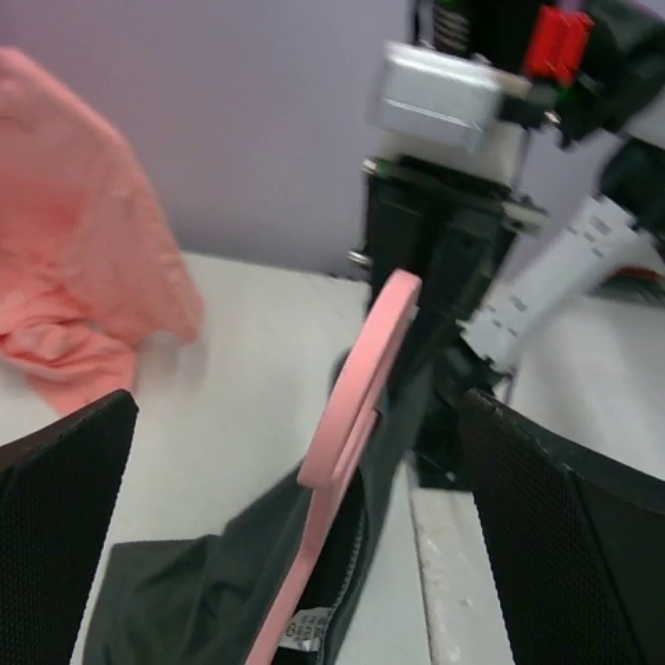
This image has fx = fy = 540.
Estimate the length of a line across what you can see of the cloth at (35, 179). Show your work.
Actual span ≈ 33.1 cm
Edge pixels: (35, 64), (35, 387)
Span in pixels = 387 - 64 = 323 px
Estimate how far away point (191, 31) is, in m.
0.624
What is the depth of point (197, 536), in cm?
53.9
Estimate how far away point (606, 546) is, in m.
0.079
